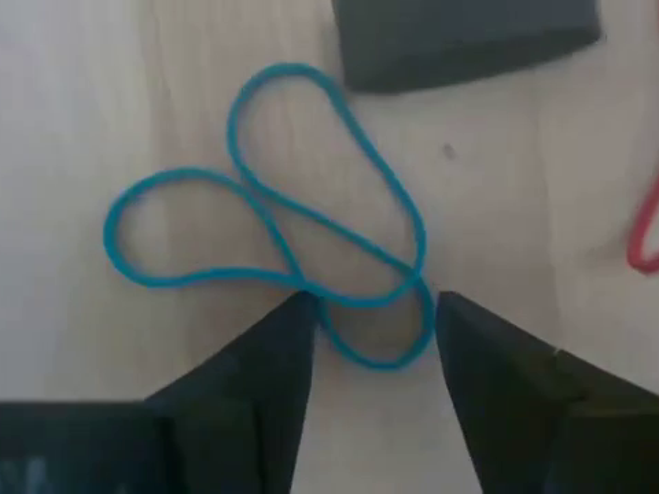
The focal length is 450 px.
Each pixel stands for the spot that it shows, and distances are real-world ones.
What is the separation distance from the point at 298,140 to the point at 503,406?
7.0cm

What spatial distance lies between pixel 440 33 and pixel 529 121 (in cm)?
3.8

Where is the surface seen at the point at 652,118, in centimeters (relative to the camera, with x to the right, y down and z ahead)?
(8.5, -3.4, 11.6)

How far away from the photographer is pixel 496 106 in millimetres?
111

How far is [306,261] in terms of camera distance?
0.351 ft

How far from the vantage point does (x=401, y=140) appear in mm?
108

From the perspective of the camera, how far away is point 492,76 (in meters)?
0.109

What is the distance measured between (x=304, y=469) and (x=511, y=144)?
9.6cm

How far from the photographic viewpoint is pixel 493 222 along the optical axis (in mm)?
112

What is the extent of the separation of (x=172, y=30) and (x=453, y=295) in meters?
0.089

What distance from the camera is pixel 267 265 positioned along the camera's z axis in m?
0.106

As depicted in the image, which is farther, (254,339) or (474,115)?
(474,115)

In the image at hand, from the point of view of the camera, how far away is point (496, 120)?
111mm

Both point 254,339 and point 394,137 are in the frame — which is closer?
point 254,339

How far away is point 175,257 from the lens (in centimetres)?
10.3

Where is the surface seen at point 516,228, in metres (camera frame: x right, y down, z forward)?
(0.048, -0.005, 0.113)
